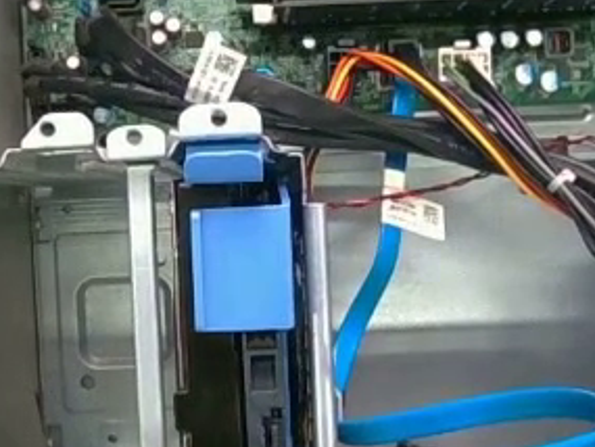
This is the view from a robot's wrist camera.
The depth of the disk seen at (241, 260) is 176 millimeters.
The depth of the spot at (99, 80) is 259 millimeters.
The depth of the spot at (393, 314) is 340 millimeters.
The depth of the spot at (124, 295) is 327 millimeters.
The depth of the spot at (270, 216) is 176 millimeters.
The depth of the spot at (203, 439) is 181 millimeters.
